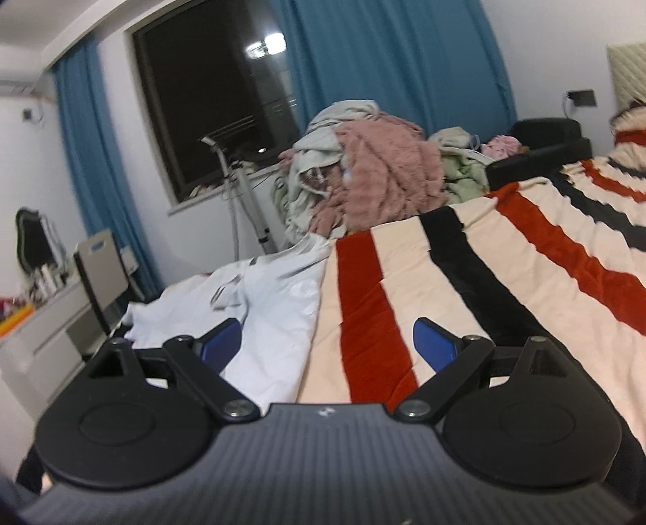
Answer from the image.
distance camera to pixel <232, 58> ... 1.6 meters.
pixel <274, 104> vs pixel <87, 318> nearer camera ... Pixel <87, 318>.
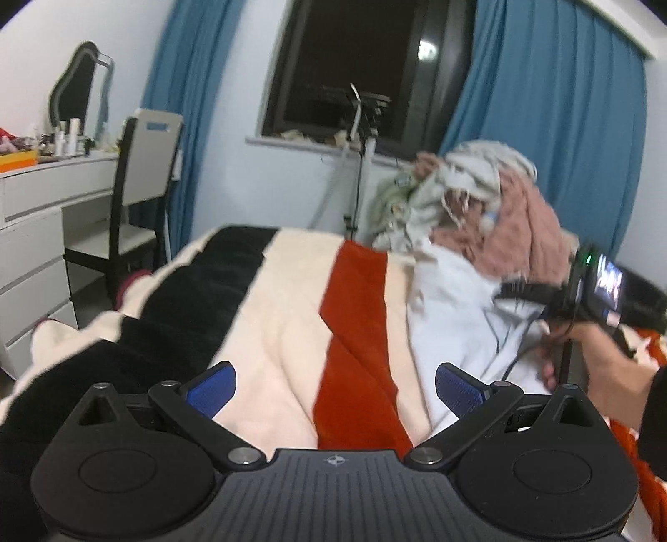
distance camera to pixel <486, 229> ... 1.0 meters.
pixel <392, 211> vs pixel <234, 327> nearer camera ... Pixel <234, 327>.
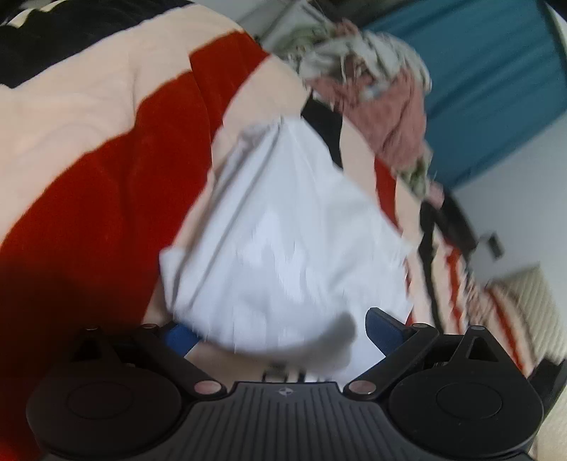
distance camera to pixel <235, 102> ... 0.3 meters.
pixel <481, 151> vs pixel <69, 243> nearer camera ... Pixel <69, 243>.
